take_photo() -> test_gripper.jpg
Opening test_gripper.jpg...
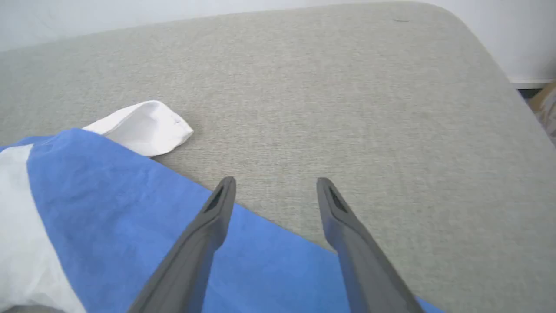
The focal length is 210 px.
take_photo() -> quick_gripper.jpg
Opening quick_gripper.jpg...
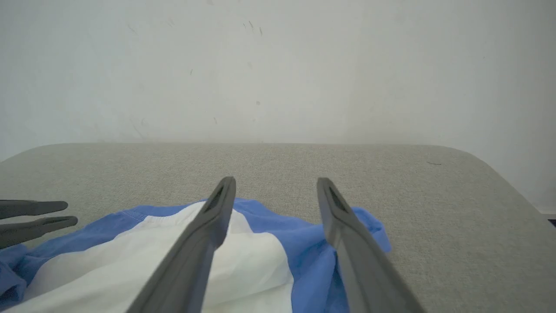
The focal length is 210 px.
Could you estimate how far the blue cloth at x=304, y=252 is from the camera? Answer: ~18.9 centimetres
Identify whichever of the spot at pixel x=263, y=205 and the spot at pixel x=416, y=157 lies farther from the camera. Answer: the spot at pixel x=416, y=157
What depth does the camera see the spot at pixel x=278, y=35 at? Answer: ~42.6 centimetres
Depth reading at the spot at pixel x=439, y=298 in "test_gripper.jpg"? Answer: ~13.3 centimetres
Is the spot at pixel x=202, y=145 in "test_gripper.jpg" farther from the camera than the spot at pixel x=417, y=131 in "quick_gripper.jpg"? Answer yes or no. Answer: no
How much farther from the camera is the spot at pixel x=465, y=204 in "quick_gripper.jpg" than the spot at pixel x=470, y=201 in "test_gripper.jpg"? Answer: 10.9 centimetres
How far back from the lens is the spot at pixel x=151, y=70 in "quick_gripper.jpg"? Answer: ~51.2 centimetres
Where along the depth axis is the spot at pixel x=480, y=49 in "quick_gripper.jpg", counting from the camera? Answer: ~38.4 centimetres
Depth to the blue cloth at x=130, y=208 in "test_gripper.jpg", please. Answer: ~15.0 centimetres
